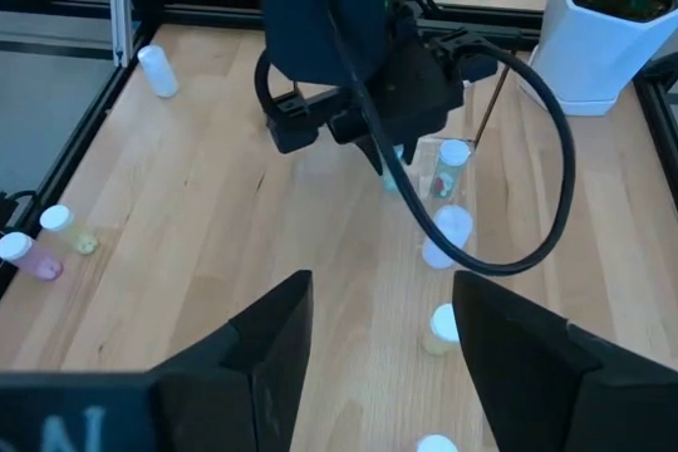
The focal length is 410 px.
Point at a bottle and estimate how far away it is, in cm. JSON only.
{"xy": [16, 249], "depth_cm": 37.1}
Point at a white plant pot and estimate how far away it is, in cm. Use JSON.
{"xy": [598, 48], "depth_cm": 44.7}
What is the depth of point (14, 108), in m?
1.75
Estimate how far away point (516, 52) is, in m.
0.62
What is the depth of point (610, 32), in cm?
42.8
